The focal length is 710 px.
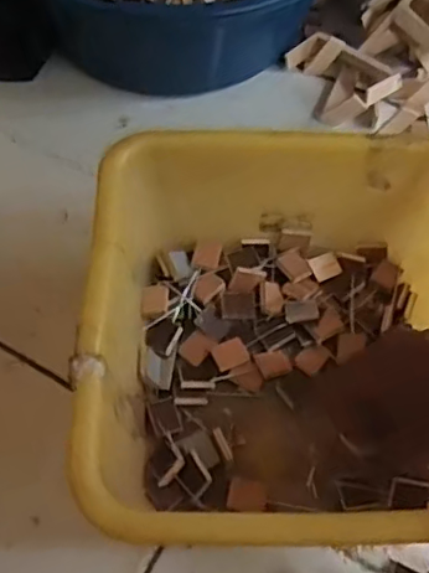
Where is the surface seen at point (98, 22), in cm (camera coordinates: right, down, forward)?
(-10.2, -23.1, 60.5)

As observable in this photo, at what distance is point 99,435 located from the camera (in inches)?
15.38

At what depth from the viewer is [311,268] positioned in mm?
558

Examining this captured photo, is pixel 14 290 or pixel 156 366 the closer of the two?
pixel 156 366

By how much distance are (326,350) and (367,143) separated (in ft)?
0.504

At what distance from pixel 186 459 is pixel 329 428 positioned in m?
0.107

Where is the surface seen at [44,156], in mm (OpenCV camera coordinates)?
(-154, -117, 632)

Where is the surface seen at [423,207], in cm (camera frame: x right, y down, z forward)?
(15.6, -5.9, 53.0)

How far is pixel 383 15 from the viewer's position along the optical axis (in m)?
0.663

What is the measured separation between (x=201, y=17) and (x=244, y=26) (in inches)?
1.72

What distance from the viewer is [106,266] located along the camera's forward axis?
0.438 metres

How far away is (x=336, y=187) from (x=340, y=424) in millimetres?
173

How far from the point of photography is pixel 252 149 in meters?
0.498

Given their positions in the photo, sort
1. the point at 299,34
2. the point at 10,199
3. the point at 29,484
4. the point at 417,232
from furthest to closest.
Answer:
the point at 299,34 > the point at 10,199 > the point at 417,232 > the point at 29,484

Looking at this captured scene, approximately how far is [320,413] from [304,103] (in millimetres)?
333

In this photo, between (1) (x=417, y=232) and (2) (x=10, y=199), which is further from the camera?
(2) (x=10, y=199)

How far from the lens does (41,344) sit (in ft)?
1.789

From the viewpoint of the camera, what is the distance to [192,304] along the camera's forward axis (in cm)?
53.6

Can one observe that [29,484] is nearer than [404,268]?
Yes

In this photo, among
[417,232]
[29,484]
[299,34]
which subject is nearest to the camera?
[29,484]

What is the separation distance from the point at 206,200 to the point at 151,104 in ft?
0.596

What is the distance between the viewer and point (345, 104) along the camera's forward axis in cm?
64.4

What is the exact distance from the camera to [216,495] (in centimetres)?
48.5
